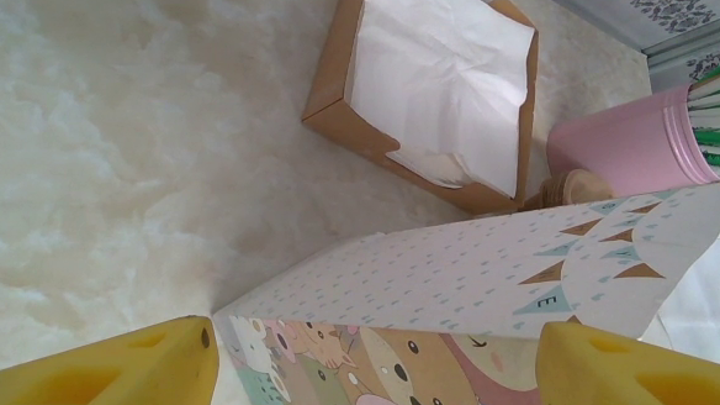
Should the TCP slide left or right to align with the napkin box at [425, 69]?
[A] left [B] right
B
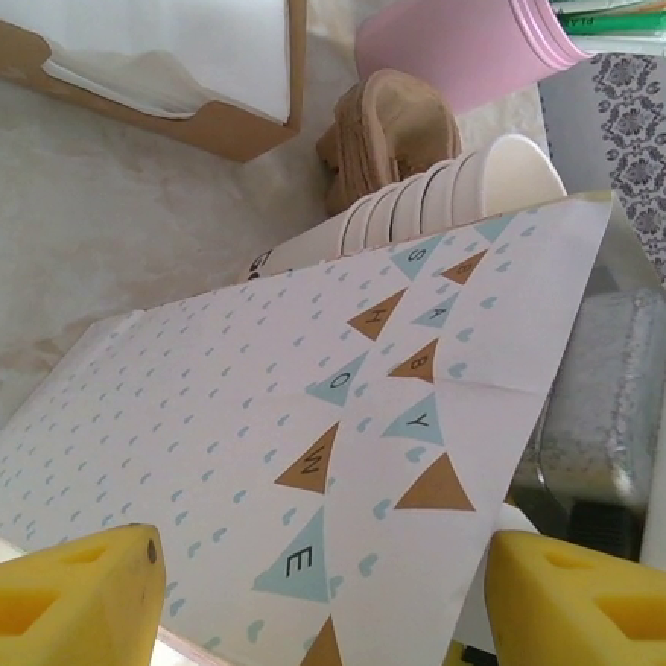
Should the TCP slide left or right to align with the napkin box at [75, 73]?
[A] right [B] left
B
